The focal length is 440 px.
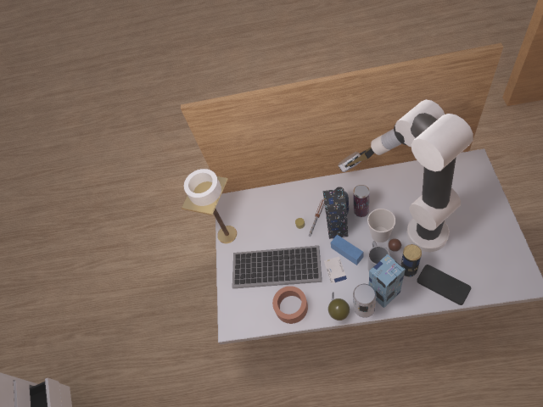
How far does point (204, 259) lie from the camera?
2315 mm

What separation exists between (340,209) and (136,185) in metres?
1.654

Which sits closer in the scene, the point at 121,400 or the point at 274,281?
the point at 274,281

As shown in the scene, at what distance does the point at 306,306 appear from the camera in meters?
1.388

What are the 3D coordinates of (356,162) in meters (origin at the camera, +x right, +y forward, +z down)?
(0.287, 1.491, -0.138)

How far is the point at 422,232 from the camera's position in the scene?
1.412m

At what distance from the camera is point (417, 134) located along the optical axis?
120.4 centimetres

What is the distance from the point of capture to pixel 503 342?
186.3cm

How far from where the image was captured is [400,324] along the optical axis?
1.975 metres

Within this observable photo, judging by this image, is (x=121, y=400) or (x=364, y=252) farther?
(x=121, y=400)

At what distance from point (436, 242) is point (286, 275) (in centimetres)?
49.6

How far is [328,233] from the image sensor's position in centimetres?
150.1

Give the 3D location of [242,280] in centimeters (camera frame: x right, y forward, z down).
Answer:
(-9.8, 149.1, 25.8)

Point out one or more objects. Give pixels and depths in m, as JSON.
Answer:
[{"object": "keyboard", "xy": [277, 267], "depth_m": 1.494}, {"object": "can", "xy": [361, 200], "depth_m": 1.461}]

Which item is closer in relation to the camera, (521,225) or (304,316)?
(304,316)

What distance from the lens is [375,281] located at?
4.193 feet

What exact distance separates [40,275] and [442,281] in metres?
2.093

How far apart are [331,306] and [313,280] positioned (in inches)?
5.02
